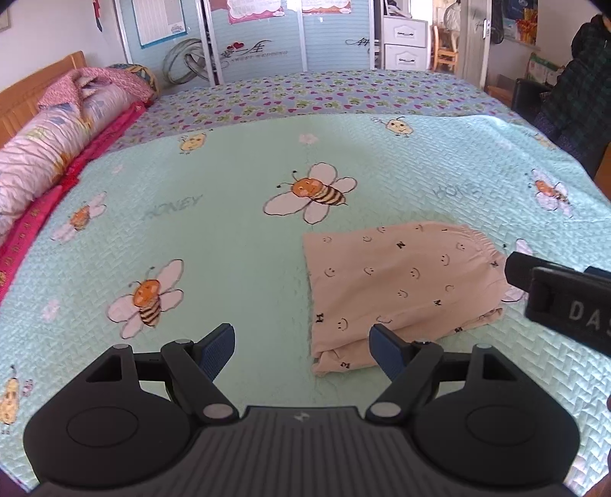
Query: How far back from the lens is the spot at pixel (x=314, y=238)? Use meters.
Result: 0.380 metres.
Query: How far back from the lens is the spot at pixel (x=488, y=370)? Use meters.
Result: 0.075 metres.
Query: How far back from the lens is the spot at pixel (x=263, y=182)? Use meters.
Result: 0.524 metres.
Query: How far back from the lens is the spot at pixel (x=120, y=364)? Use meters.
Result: 0.074 metres.
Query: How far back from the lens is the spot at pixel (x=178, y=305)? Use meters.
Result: 0.354 metres.
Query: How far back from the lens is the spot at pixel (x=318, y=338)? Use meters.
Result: 0.286 metres.
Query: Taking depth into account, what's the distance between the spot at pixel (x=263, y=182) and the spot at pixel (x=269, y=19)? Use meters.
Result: 1.877 metres.
